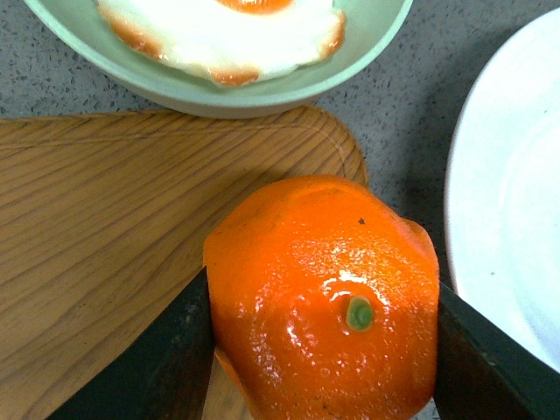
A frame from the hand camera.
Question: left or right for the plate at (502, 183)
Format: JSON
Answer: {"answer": "right"}

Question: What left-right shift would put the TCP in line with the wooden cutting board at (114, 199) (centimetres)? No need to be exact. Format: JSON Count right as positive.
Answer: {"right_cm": -7}

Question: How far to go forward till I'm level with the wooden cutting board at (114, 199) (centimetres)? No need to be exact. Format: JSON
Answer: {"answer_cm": 4}

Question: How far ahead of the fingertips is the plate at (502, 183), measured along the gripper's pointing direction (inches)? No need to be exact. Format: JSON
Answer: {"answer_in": 2}

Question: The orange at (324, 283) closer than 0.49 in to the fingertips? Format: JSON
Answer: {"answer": false}

